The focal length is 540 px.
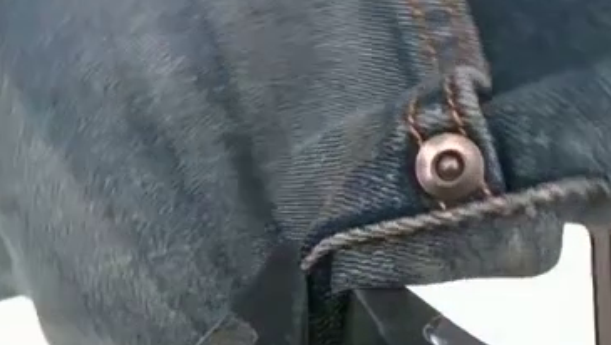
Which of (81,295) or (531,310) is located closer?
(81,295)

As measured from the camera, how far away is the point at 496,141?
9.0 centimetres

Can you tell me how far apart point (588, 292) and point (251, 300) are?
256mm

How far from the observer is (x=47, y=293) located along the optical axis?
0.122 meters

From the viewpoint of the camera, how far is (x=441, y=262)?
0.092 meters

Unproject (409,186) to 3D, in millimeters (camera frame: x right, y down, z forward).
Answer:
(17, 2, 92)

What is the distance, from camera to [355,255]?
0.296 feet

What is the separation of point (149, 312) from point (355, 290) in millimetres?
53

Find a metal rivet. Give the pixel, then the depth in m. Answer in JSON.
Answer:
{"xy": [451, 166], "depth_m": 0.090}

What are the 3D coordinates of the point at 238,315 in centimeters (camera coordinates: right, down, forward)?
(-0.9, 2.0, 7.4)

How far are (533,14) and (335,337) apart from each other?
0.063m

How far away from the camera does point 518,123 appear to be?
3.57 inches

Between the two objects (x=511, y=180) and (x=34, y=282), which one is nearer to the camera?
(x=511, y=180)

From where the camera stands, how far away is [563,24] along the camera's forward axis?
93 millimetres

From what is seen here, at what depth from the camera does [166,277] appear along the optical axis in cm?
11.2

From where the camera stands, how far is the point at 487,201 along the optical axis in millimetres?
90

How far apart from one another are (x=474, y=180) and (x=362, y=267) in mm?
23

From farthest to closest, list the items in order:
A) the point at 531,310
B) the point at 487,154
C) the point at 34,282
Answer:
the point at 531,310, the point at 34,282, the point at 487,154
